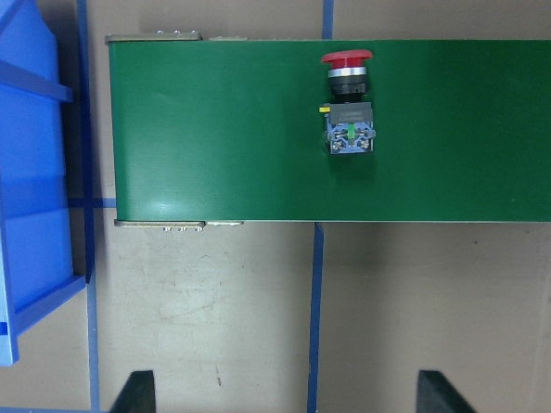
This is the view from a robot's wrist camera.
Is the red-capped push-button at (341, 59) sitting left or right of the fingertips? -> Right.
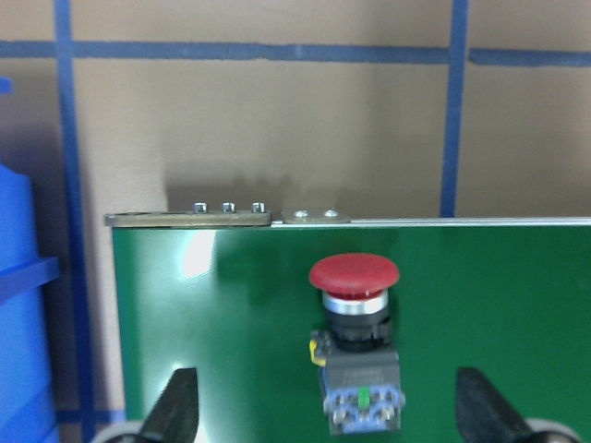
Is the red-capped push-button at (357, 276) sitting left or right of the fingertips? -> Right.
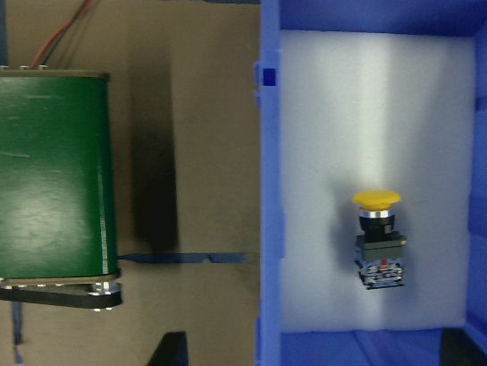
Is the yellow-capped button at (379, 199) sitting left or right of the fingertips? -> Right.
